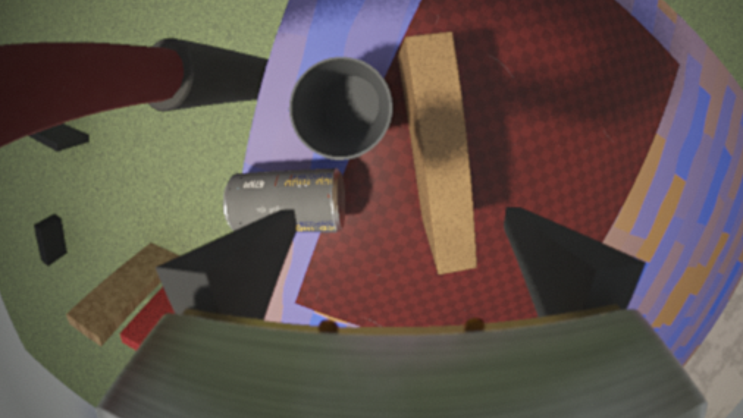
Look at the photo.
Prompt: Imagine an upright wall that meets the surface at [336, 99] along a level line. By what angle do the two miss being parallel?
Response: 90 deg

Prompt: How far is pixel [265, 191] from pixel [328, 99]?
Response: 4.6 in

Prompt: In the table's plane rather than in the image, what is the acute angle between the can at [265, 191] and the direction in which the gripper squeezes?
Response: 1 deg

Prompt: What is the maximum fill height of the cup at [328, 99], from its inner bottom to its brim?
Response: 3.2 in

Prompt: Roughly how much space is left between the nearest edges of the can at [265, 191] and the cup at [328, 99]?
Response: 1.1 in

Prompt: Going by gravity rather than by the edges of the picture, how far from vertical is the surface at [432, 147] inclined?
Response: 90 deg

